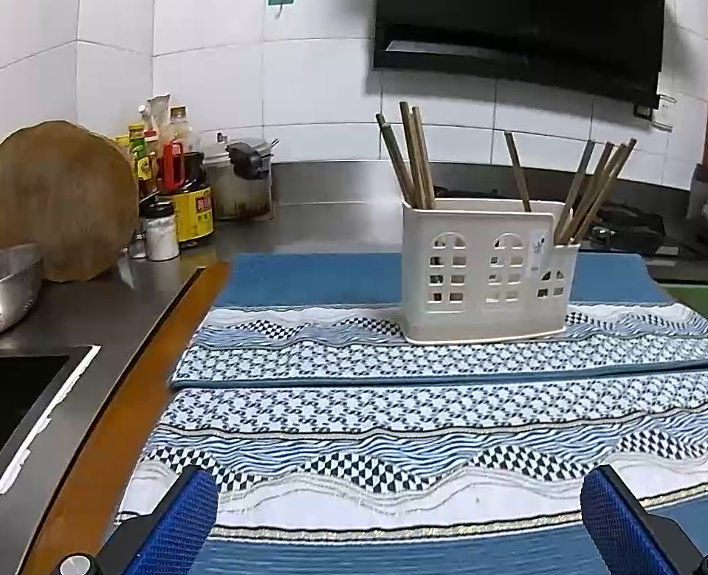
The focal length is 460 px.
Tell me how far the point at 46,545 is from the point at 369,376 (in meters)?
0.315

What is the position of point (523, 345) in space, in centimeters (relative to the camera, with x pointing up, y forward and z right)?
(-6.0, 46.3, 18.2)

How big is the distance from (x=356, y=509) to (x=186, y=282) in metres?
0.551

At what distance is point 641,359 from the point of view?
42.0 cm

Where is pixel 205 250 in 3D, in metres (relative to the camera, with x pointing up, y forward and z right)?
(0.078, 0.875, -0.296)

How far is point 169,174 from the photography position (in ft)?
2.759

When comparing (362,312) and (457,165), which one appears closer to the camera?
(362,312)

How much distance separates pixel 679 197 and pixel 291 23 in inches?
54.17

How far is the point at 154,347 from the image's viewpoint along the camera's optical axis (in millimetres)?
495

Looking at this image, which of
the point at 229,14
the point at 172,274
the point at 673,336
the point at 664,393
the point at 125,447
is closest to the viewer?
the point at 125,447

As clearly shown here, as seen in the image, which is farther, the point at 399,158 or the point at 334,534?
the point at 399,158

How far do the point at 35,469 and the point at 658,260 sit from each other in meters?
1.153

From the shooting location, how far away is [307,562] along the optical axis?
0.769 ft

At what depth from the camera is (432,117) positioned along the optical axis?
1.222m

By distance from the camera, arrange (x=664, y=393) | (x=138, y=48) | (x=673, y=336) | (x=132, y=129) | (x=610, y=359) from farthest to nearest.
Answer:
(x=138, y=48) > (x=132, y=129) > (x=673, y=336) > (x=610, y=359) > (x=664, y=393)

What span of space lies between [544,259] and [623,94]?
1078mm

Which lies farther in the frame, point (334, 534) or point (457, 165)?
point (457, 165)

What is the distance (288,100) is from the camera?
1186 mm

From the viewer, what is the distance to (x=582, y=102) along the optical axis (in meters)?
1.201

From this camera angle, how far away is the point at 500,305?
0.460 m

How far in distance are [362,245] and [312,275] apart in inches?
10.24

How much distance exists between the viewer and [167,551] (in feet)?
0.255

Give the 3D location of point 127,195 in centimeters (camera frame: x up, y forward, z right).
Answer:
(16.6, 70.9, -39.2)
